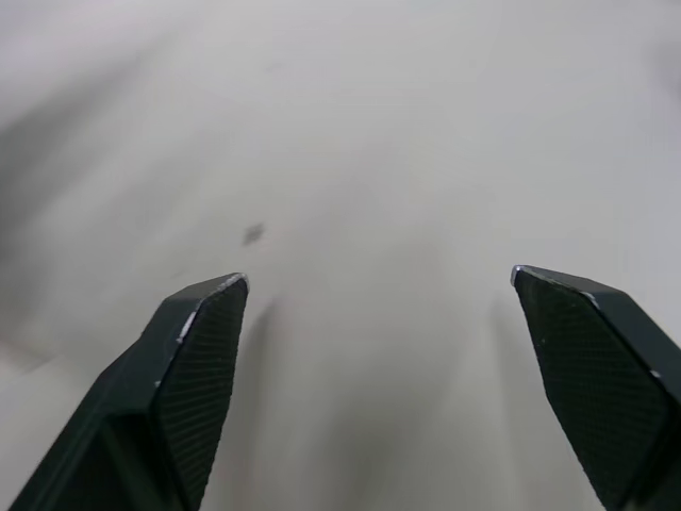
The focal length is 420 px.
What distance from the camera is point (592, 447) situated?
7.2cm

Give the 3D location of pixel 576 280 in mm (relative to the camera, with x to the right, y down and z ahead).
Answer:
(46, 6, 82)

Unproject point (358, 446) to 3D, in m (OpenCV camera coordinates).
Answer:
(0.004, 0.045, 0.095)

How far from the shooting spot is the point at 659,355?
0.197ft

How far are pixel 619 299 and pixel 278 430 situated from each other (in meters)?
0.076

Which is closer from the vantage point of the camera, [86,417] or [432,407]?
[86,417]

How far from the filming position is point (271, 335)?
0.373ft

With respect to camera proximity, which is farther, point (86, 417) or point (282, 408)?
point (282, 408)

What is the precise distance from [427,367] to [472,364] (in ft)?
0.037

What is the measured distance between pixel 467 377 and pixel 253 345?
0.056 meters

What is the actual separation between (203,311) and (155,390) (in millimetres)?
18

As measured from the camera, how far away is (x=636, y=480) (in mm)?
63

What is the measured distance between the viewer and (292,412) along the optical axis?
0.331ft

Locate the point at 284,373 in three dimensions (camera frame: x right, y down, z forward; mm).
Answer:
(-14, 31, 108)

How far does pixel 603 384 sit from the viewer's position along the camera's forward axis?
0.221 feet

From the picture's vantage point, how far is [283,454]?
9.4 centimetres

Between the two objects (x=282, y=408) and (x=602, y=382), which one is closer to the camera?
(x=602, y=382)

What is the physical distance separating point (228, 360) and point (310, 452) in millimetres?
30

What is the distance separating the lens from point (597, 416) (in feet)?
0.229

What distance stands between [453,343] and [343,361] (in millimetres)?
29

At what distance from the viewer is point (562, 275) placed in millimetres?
89
